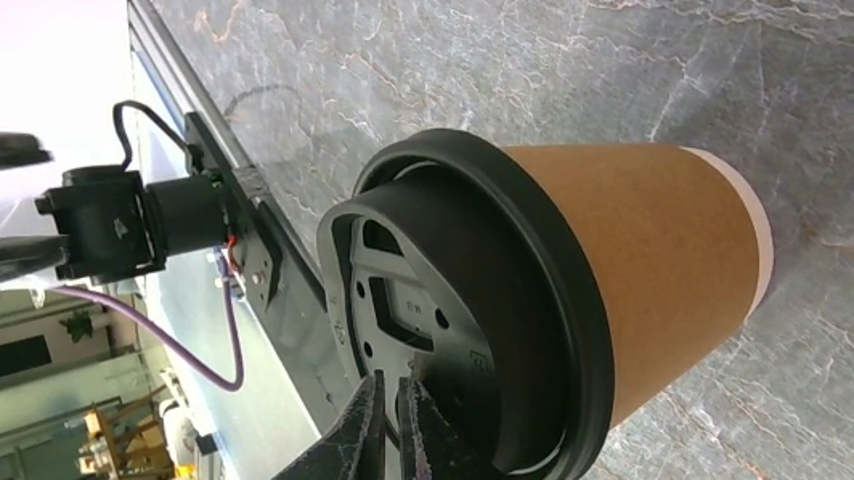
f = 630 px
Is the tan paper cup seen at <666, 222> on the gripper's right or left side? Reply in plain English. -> The side of the gripper that the tan paper cup seen at <666, 222> is on is the right.
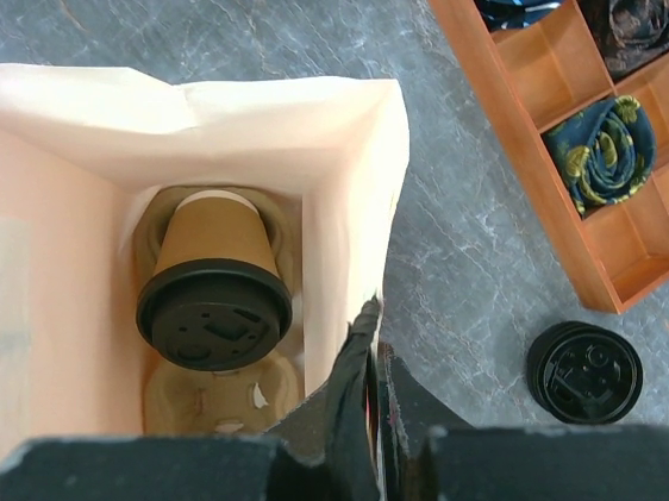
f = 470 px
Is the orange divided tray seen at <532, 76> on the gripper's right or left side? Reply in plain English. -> The side of the gripper that the orange divided tray is on is the right.
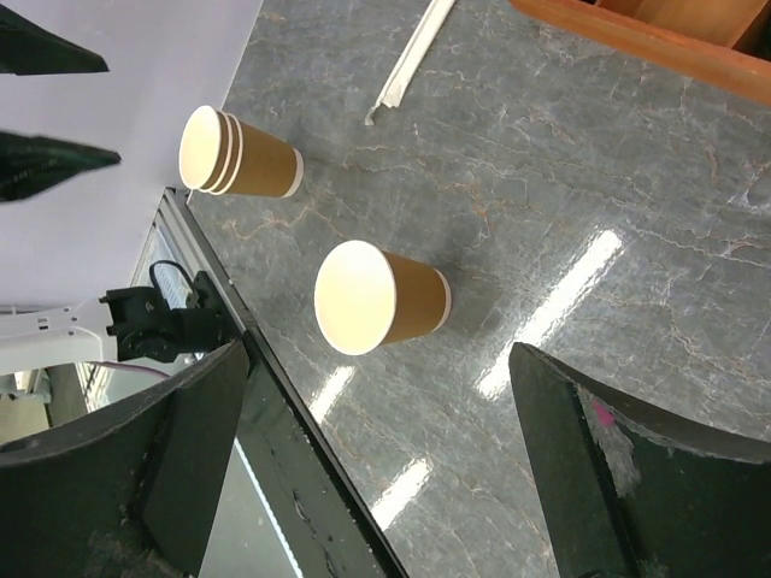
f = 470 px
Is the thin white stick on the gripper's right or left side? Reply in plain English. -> The side of the gripper that the thin white stick is on is the right.
